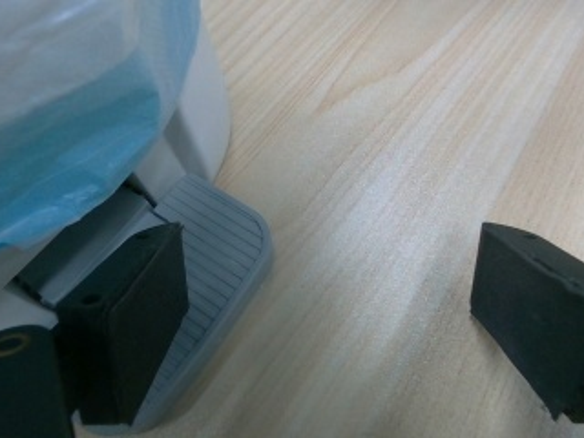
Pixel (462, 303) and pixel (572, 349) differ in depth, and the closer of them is pixel (572, 349).
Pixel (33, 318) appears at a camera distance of 9.7 centimetres.
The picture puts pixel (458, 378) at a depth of 9.4 centimetres.
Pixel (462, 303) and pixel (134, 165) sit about 8.8 centimetres from each other.
